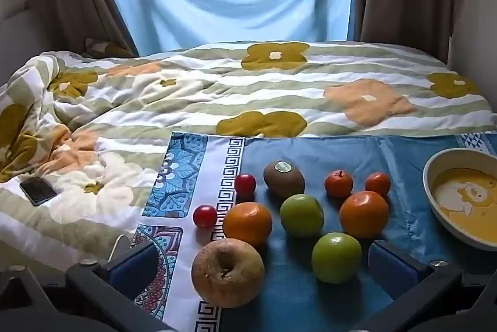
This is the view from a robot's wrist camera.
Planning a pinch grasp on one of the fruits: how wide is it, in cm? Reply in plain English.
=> One of the fruits is approximately 5.2 cm in width.
